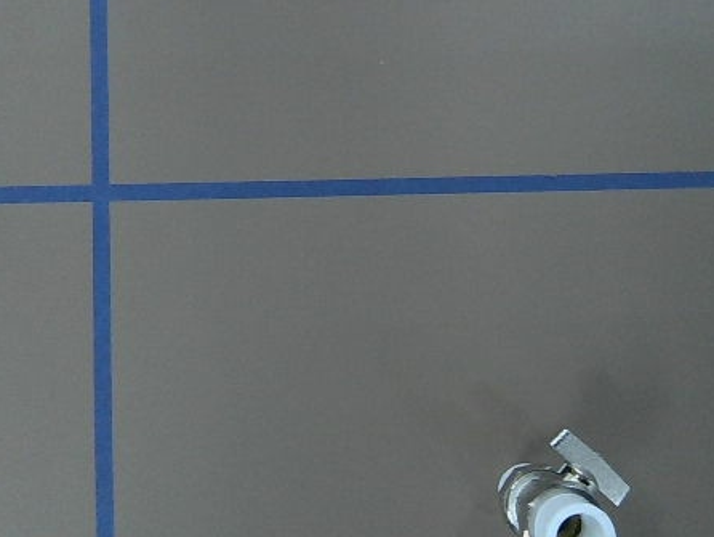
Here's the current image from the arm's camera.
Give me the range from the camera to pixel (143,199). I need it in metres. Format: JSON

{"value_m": 0.438}

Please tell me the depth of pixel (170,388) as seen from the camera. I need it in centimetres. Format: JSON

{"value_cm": 43.3}

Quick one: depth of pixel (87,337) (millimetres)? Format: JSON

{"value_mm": 432}

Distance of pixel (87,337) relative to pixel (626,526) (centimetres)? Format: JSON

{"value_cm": 33.4}

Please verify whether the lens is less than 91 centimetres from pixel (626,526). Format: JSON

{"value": true}

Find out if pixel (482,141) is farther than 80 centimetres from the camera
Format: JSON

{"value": false}

